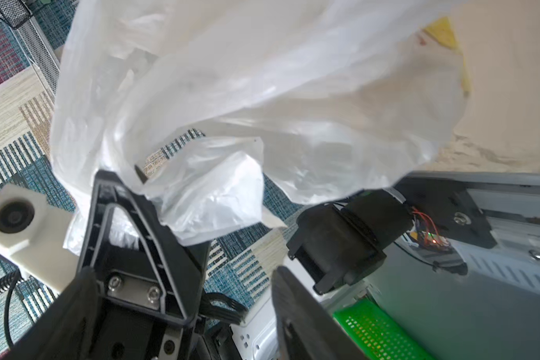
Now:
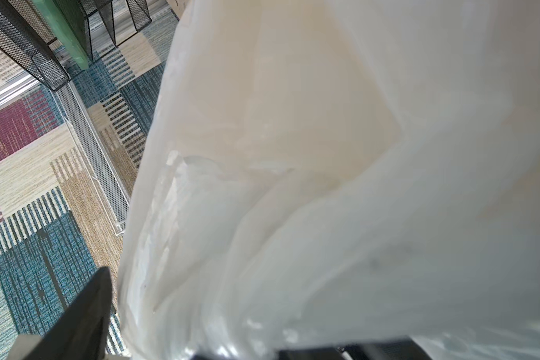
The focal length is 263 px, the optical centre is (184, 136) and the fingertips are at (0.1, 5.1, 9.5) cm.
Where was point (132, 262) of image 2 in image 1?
[64, 127]
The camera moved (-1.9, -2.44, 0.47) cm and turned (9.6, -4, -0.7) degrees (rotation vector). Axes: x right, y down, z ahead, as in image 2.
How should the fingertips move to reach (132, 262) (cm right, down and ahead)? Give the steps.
Same point in image 1: (64, 127)
Lens distortion: small, but non-square pixels can throw off triangulation
Estimated depth ≈ 9.2 cm
Right of the camera ≈ -1.8 cm
Down from the camera ≈ 4.1 cm
Offset = (right, down, depth) − fingertips = (-1.8, 4.1, 9.2) − (0.1, 5.1, 9.5) = (-1.9, -1.0, -0.3) cm
If I closed now, would that point be between the fingertips? yes
